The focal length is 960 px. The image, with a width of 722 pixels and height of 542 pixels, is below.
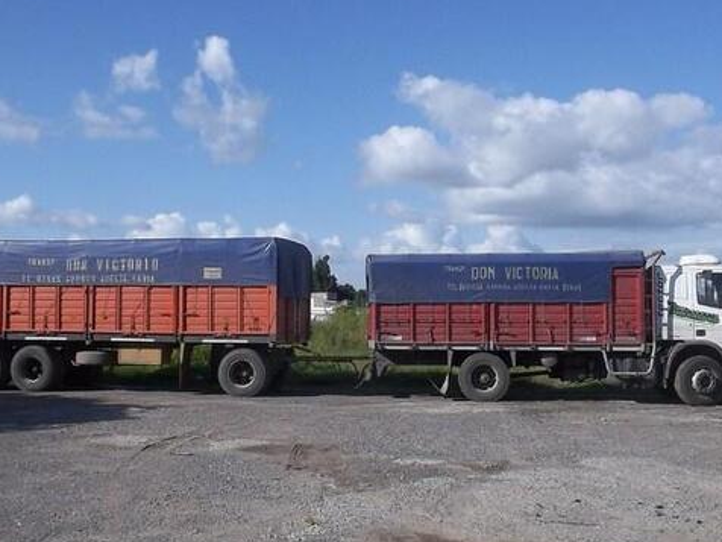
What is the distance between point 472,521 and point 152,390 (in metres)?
14.7

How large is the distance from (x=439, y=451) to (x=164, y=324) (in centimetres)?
976

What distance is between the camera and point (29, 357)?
21.0 meters

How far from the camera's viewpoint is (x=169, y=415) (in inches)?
634

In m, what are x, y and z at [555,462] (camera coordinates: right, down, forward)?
(2.37, 2.33, 11.68)

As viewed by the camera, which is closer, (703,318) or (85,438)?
(85,438)

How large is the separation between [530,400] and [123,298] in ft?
29.6

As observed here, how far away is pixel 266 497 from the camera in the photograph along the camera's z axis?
930 cm

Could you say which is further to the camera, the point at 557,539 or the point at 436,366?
the point at 436,366

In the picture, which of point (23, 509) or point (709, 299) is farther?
point (709, 299)

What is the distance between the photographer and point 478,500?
9263 millimetres

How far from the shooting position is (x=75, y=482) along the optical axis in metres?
9.90

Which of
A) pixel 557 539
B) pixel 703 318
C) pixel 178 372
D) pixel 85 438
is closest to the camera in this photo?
pixel 557 539

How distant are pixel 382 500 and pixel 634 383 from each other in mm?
11827

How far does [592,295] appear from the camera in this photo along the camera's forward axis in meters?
19.5

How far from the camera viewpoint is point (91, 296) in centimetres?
2071

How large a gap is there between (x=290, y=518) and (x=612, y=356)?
493 inches

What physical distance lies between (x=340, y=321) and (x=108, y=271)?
12975 mm

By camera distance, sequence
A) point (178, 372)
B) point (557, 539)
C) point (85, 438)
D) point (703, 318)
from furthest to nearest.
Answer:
point (178, 372) > point (703, 318) > point (85, 438) > point (557, 539)

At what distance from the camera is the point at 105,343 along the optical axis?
2091 cm

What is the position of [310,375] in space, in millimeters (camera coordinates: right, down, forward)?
(-1309, 2694, 24590)

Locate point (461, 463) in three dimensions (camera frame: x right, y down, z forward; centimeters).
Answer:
(121, 231, 1147)

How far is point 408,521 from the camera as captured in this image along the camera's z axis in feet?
27.4
